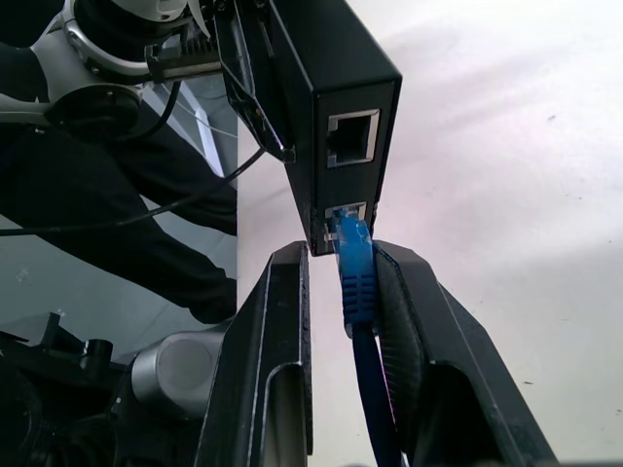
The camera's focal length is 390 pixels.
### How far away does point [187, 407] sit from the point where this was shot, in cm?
38.6 centimetres

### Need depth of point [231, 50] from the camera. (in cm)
10.5 centimetres

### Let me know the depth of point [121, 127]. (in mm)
276 millimetres

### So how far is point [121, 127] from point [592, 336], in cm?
30.8 centimetres

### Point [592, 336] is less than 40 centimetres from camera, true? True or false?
True

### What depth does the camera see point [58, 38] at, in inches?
9.3 inches

